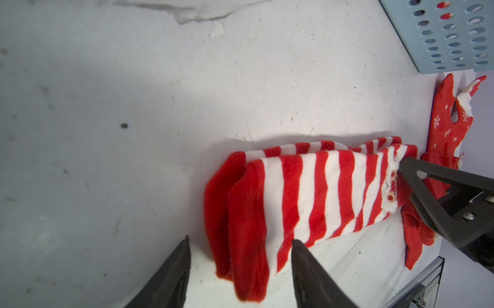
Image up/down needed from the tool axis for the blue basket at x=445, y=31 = up
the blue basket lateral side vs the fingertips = right
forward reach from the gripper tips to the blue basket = 0.139 meters
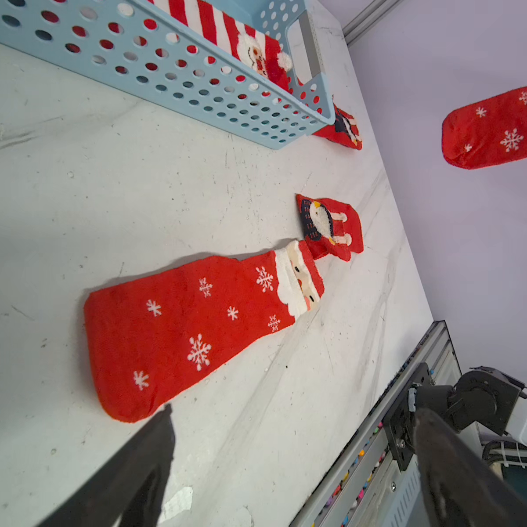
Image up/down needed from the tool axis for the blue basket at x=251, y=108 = up
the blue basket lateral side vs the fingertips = left
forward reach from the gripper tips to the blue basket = 0.251 meters
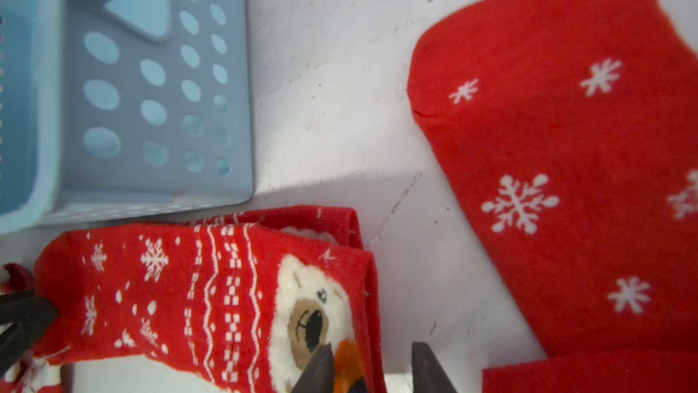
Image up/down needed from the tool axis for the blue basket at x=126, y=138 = up
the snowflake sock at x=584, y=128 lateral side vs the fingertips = right
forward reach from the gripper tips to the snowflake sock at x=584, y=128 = 0.033 meters
